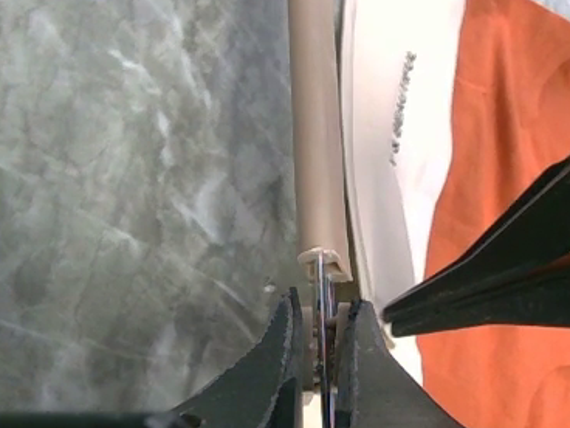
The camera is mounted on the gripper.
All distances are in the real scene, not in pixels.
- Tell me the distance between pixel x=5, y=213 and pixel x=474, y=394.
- ~20.5 cm
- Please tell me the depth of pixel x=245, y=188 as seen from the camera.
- ~22.2 cm
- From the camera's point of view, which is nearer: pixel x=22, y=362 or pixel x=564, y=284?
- pixel x=564, y=284
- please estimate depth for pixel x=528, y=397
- ~29.0 cm
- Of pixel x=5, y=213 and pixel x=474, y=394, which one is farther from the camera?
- pixel x=474, y=394
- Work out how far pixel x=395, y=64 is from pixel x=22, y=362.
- ~20.3 cm
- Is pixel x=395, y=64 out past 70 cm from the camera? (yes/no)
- no
